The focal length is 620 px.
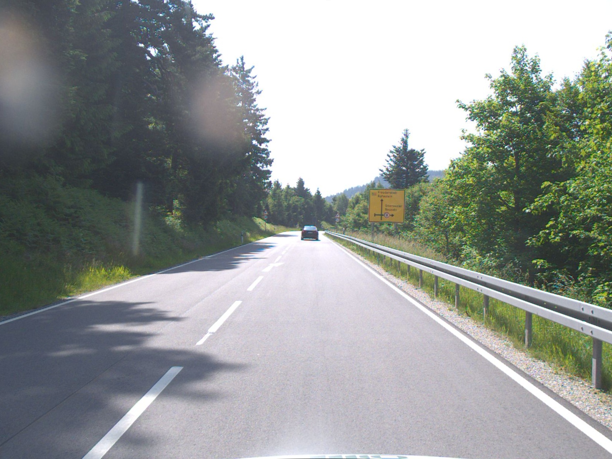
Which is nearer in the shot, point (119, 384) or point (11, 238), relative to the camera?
point (119, 384)

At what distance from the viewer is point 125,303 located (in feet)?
40.7

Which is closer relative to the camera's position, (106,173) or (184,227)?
(106,173)

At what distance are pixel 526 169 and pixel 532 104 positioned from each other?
2.90 metres

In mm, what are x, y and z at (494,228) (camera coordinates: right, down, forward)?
(9012, -36, 29263)

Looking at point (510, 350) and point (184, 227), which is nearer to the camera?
point (510, 350)

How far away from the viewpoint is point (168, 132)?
3821 cm

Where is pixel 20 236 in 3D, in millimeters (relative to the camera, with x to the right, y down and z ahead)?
(-8635, 212, 18996)

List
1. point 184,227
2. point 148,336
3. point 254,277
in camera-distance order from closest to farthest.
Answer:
point 148,336
point 254,277
point 184,227

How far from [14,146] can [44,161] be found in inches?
221

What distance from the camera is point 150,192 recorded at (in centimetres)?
3616

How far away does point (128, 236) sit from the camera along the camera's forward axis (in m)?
26.9

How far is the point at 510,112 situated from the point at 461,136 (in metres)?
3.08

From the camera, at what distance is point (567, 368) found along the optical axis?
6681 mm

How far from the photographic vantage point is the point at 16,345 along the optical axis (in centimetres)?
814

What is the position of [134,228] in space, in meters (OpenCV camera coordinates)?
(-8.11, -0.04, 29.53)

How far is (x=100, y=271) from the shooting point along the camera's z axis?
17.8 meters

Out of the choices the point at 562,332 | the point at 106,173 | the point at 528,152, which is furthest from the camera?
the point at 106,173

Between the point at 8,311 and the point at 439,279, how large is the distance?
9.02m

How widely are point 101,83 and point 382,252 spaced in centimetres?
2072

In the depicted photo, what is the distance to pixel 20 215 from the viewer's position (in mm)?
18843

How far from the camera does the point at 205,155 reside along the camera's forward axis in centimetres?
4428

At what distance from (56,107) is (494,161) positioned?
751 inches
